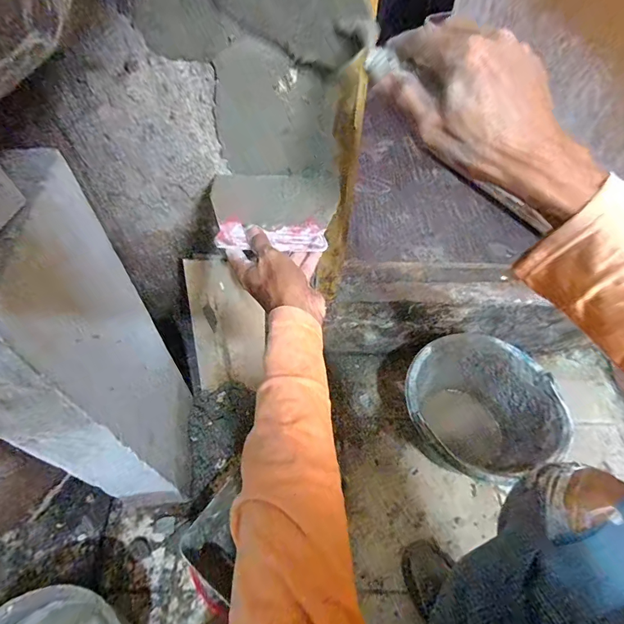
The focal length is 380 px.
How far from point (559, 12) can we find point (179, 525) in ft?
3.859

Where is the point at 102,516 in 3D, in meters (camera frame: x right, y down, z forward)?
(-0.387, 0.379, 0.695)

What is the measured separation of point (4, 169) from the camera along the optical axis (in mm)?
271

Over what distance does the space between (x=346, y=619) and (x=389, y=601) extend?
502 millimetres

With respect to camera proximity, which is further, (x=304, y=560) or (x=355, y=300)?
(x=355, y=300)

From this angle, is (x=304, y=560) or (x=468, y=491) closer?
(x=304, y=560)

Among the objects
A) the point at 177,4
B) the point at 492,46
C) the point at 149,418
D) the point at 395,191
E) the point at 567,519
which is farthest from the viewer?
the point at 395,191

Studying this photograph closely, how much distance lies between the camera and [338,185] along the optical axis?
523 millimetres

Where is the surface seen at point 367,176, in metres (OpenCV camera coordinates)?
(0.152, -0.371, 1.029)

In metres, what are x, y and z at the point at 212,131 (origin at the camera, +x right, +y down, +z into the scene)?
(-0.127, -0.230, 0.479)

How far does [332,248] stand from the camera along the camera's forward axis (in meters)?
0.650

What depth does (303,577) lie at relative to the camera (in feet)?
0.828

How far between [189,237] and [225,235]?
0.195m

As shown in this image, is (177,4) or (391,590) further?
(391,590)

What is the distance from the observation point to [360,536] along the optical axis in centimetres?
70.5

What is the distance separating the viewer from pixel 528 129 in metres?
0.265

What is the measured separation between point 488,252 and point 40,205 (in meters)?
0.852

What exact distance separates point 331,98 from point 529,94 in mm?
244

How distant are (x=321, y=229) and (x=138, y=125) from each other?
0.874ft

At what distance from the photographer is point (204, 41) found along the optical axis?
399 mm

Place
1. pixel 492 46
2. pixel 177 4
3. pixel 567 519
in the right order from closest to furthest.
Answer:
1. pixel 492 46
2. pixel 567 519
3. pixel 177 4

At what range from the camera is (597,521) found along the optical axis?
0.280 m

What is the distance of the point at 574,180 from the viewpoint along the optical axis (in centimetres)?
25.9
